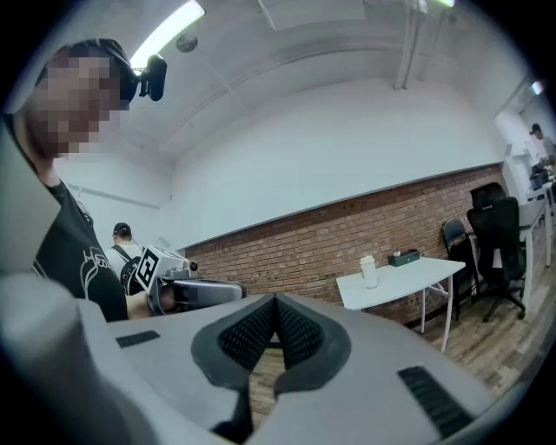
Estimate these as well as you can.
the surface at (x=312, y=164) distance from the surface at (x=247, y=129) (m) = 1.1
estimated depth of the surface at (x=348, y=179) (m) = 1.0
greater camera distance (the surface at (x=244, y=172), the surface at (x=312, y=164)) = surface at (x=244, y=172)
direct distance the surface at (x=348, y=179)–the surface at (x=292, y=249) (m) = 0.8
